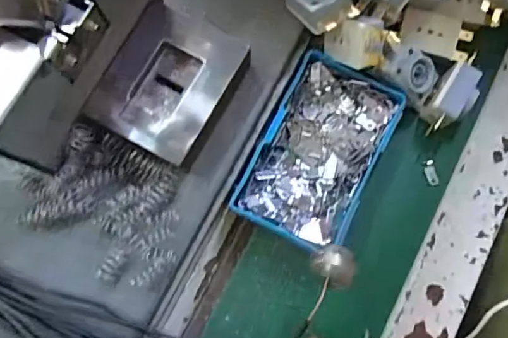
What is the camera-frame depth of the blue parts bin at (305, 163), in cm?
31.6
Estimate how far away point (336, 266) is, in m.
0.265
